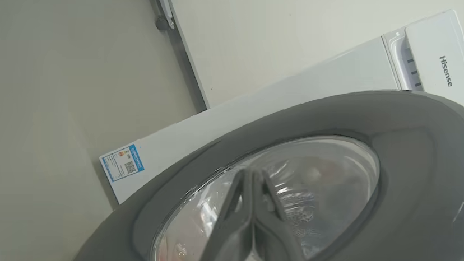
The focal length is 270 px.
What's the z-distance of the blue label @ (124, 163) from the camera? Tell me briefly.
Maybe 63.8cm.
How wide is the blue label @ (124, 163) where the fingers would close on it? Answer in a sentence.
It measures about 6.4cm.
